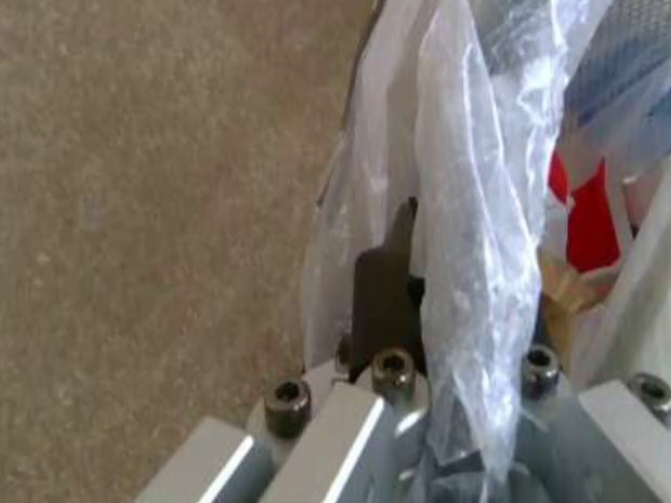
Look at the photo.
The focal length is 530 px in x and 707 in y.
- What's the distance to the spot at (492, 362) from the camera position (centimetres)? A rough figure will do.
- Roughly 10cm.
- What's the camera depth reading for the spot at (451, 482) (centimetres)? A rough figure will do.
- Roughly 10cm.
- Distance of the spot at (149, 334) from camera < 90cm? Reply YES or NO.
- YES.
